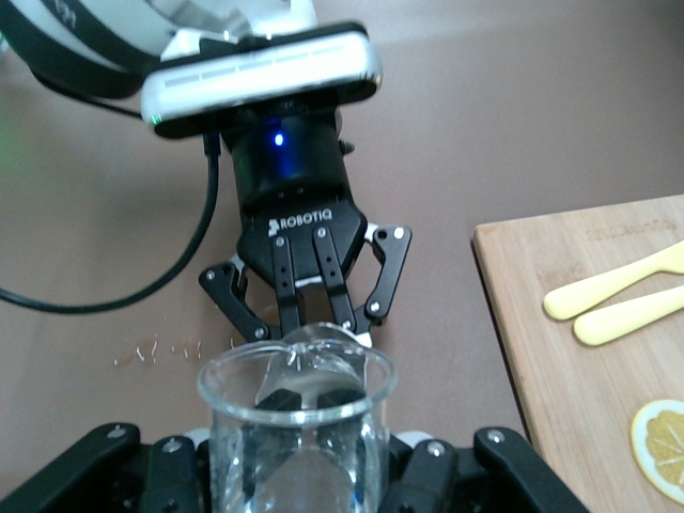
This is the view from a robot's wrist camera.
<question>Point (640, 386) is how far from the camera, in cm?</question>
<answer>27.0 cm</answer>
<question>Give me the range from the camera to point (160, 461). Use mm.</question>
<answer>101 mm</answer>
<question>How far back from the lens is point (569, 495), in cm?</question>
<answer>8.7 cm</answer>
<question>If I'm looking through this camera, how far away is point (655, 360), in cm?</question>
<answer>27.7 cm</answer>
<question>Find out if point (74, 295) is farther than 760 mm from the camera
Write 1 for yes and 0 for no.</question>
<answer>0</answer>
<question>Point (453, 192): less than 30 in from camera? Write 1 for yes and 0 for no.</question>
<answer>1</answer>
